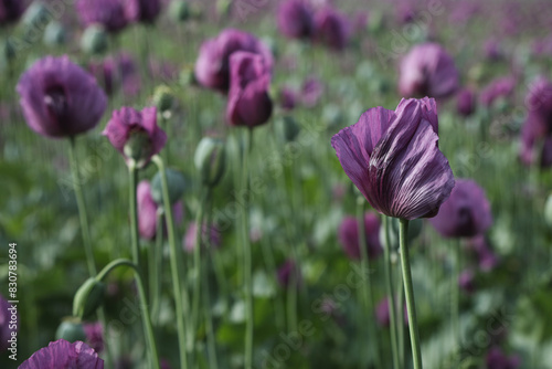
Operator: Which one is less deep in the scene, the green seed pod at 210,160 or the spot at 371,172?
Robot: Looks like the spot at 371,172.
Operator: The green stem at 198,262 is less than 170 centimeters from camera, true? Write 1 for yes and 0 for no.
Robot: 1
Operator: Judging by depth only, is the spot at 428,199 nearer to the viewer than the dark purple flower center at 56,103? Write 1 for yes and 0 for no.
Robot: 1
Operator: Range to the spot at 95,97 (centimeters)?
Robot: It's roughly 77.6 centimeters from the lens.
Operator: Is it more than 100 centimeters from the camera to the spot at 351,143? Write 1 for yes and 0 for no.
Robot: 0
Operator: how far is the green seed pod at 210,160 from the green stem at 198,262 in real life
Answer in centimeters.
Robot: 9.1 centimeters
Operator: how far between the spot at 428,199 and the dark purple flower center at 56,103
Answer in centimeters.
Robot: Around 37.4 centimeters, point to point.
